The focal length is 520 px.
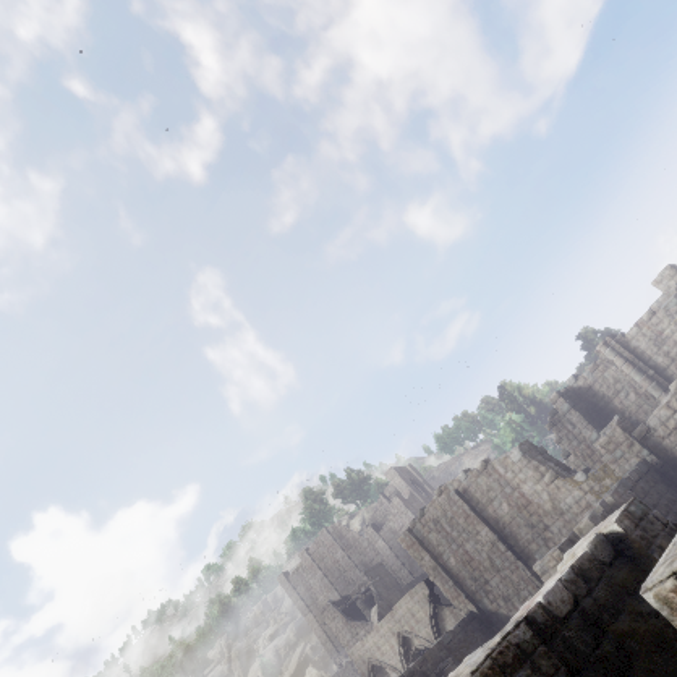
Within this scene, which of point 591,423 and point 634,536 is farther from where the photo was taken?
point 591,423

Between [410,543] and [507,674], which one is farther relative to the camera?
[410,543]

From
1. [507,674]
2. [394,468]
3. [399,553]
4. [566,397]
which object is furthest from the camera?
[394,468]

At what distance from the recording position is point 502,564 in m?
28.2

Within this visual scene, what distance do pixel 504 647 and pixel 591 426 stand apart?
29.6 m

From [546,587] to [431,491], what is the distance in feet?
196

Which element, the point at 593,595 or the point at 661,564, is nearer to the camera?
the point at 661,564

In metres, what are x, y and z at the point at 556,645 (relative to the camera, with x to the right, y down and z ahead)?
(3.02, 4.28, 6.96)

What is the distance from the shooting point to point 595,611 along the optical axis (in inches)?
304

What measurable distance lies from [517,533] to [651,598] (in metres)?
26.0

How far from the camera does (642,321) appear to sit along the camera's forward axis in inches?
1228

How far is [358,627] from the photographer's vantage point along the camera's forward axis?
157 ft

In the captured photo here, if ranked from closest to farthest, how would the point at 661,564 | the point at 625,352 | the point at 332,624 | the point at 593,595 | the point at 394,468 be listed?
the point at 661,564 → the point at 593,595 → the point at 625,352 → the point at 332,624 → the point at 394,468

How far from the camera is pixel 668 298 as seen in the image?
27.3 metres

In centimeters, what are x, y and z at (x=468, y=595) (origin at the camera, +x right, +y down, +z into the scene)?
(792, 1572, 3056)

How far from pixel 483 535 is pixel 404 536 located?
19.7ft

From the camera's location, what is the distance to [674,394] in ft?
72.6

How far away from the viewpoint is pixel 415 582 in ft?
149

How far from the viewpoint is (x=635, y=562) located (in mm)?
8960

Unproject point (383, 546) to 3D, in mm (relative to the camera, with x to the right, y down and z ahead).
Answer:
(5071, 23983, 57516)

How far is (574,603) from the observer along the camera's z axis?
765 centimetres

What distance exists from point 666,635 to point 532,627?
8.29ft

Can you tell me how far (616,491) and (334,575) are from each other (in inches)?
1916
